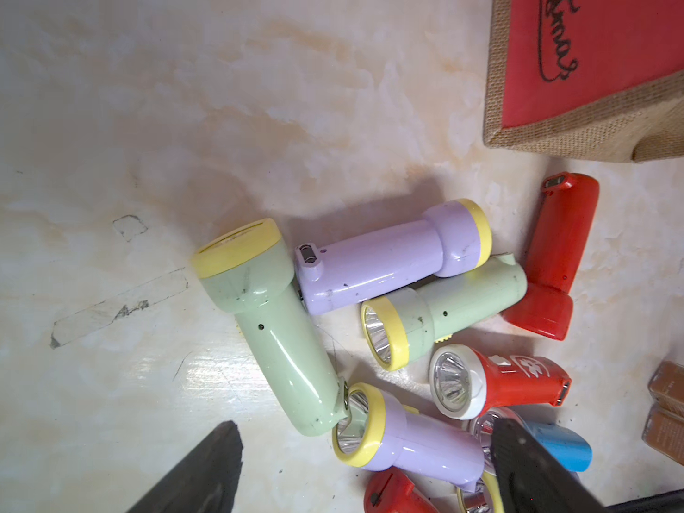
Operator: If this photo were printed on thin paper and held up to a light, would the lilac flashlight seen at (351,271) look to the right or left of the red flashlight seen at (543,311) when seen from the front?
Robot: left
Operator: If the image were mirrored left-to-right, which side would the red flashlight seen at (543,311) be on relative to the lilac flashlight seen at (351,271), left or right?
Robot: left
